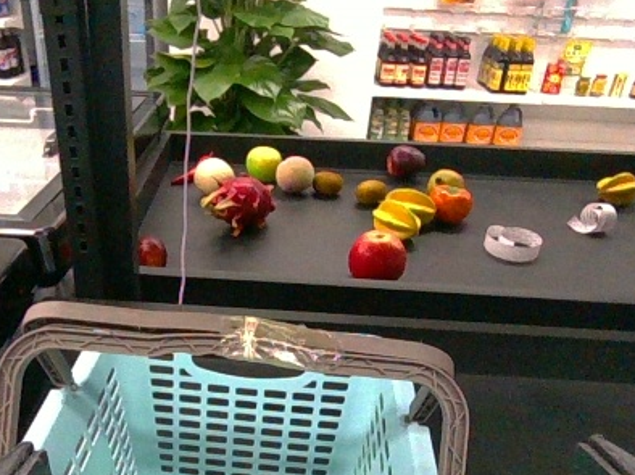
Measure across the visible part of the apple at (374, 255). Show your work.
True size ≈ 9.8 cm
Edge pixels: (348, 255), (406, 255)
Size in pixels = 406 - 348 = 58 px
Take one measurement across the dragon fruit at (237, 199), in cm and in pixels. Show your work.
True size ≈ 11.1 cm
Edge pixels: (222, 185), (264, 223)
Size in pixels = sqrt((264 - 222)^2 + (223 - 185)^2) = 57 px
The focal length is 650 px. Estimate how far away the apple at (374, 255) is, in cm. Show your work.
Depth = focal length * true size / size in pixels = 650 * 9.8 / 58 = 109.8 cm
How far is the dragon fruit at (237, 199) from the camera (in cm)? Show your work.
Depth = focal length * true size / size in pixels = 650 * 11.1 / 57 = 126.6 cm
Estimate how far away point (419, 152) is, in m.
1.577
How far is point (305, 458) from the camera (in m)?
0.659
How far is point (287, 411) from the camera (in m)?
0.637
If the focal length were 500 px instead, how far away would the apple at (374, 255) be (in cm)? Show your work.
Depth = focal length * true size / size in pixels = 500 * 9.8 / 58 = 84.5 cm
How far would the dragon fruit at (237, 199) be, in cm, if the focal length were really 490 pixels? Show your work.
Depth = focal length * true size / size in pixels = 490 * 11.1 / 57 = 95.4 cm
